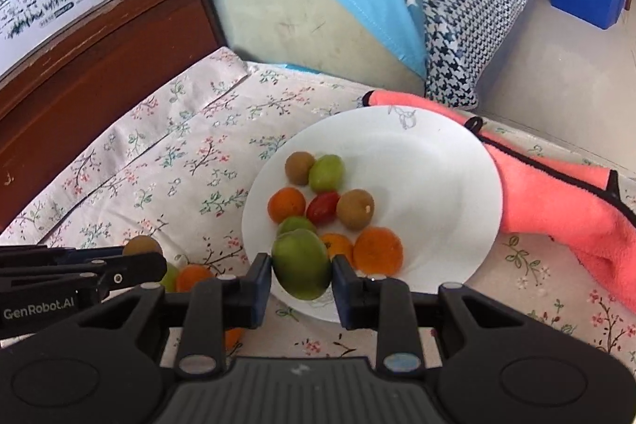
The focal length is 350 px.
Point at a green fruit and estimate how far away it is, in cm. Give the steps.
Position in the image: (303, 264)
Edge pixels: (293, 230), (310, 300)
Apparent size = sqrt((310 - 293)^2 + (300 - 230)^2) = 72 px
True size ≈ 3.0 cm
Depth = focal length * true size / apparent size = 350 * 3.0 / 72 = 14.6 cm
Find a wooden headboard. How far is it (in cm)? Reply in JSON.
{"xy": [70, 72], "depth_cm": 35.4}
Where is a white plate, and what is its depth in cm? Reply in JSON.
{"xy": [421, 165], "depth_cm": 28.0}
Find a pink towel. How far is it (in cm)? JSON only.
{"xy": [585, 221], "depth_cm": 18.0}
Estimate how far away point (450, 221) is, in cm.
23.5
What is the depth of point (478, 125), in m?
0.278
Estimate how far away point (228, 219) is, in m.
0.306
